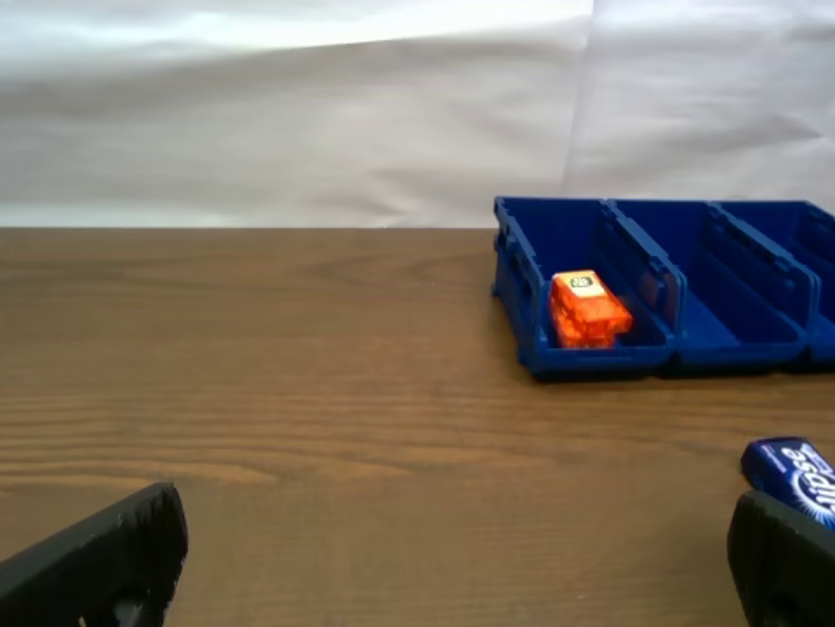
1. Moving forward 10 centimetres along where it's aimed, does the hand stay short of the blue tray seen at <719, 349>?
yes
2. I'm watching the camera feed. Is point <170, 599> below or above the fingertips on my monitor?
below
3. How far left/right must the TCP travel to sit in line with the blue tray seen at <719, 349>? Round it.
right: 17 centimetres
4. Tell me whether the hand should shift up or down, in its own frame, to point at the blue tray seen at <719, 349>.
down
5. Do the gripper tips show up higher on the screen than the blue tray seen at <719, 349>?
no
